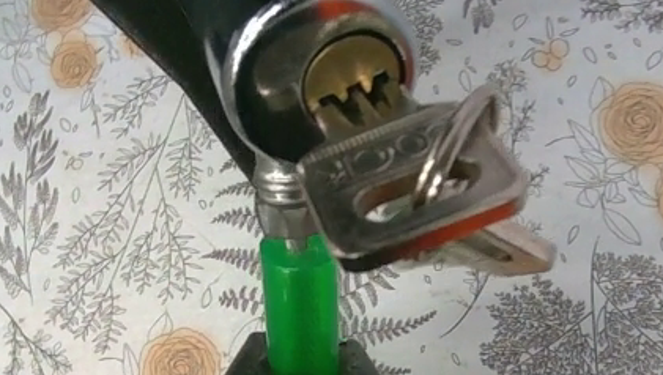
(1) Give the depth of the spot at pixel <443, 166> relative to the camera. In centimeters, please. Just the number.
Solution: 6.4
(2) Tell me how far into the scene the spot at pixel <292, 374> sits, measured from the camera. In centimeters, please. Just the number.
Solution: 11.7
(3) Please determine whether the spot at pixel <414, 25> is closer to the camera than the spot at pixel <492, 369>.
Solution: no
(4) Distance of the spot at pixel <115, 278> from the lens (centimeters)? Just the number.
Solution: 32.7
